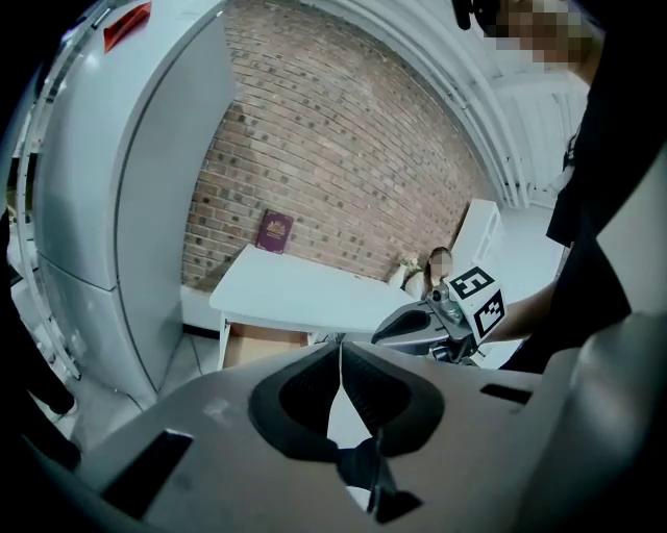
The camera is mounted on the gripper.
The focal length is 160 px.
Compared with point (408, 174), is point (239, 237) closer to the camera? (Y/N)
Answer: Y
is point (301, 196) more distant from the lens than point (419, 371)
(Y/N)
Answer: Y
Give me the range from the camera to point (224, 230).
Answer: 75.9 centimetres
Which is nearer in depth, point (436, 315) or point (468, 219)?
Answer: point (436, 315)
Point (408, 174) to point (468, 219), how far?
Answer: 89.6 centimetres
